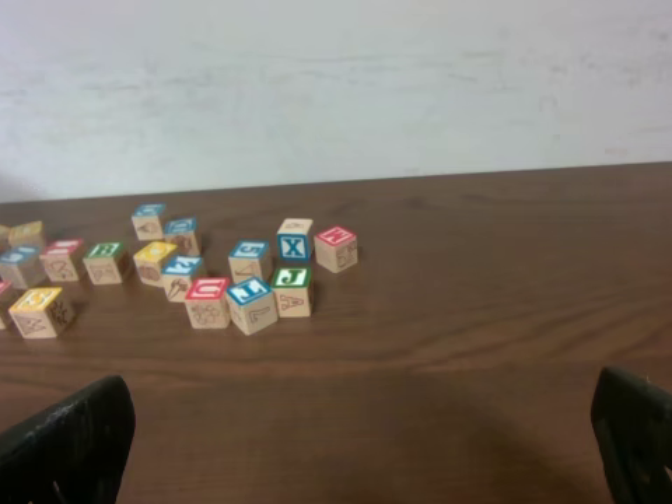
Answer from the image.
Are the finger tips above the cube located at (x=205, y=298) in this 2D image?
no

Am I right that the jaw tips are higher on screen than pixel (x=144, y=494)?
yes

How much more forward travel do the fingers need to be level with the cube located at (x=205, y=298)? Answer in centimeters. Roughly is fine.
24

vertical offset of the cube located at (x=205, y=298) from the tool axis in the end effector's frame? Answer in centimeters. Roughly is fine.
down 11

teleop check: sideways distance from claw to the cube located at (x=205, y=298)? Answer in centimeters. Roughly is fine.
left 12

